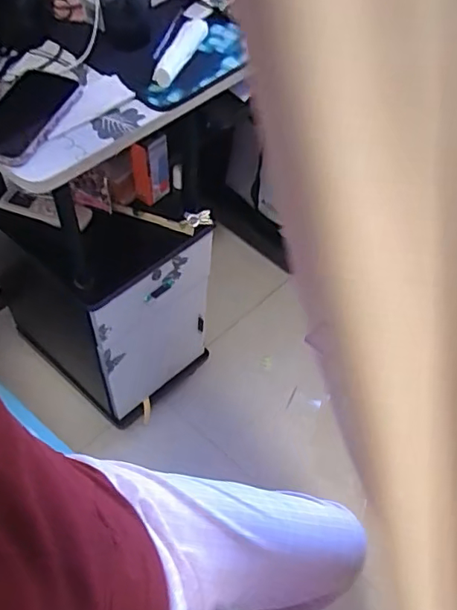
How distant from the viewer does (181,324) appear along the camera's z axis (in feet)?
3.708

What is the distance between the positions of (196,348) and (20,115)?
64.1 centimetres

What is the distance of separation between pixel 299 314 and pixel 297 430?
1.084ft

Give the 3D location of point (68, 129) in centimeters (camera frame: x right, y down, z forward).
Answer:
(-19.6, -19.7, 71.0)

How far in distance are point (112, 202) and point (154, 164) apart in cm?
9.9

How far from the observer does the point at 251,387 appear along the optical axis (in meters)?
1.367

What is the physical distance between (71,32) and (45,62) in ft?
0.233

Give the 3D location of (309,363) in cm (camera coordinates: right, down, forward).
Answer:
(21.0, 16.5, 136.6)

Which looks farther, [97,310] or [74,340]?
[74,340]

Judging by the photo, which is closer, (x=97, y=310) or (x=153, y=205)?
(x=97, y=310)

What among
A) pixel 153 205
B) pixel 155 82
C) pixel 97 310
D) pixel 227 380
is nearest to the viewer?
pixel 155 82

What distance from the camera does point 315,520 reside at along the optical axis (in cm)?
60.0

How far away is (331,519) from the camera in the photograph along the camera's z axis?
23.89 inches

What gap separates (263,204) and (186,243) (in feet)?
1.682

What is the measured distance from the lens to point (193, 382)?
136.8cm

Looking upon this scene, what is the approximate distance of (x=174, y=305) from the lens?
3.481ft

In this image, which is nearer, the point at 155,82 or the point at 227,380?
the point at 155,82

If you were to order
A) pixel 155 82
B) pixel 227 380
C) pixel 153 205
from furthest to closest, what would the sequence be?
pixel 227 380, pixel 153 205, pixel 155 82

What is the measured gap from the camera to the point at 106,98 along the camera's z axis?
0.759m

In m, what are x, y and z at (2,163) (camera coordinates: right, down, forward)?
(-0.258, -0.148, 0.654)

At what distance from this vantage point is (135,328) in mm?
1005

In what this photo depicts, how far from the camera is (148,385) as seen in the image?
1.193 meters

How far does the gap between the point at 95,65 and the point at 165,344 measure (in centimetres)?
52.2
